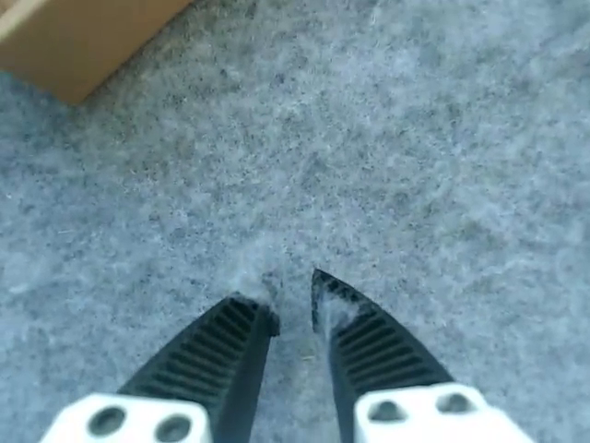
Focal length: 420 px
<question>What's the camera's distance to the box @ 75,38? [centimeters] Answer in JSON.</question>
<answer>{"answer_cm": 11.5}</answer>
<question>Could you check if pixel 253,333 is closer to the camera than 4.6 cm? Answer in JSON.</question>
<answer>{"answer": false}</answer>
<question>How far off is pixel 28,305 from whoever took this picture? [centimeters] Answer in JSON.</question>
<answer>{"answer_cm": 14.4}</answer>
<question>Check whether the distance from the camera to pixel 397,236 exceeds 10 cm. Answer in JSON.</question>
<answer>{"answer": true}</answer>
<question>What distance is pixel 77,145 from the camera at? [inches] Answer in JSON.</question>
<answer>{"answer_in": 5.7}</answer>
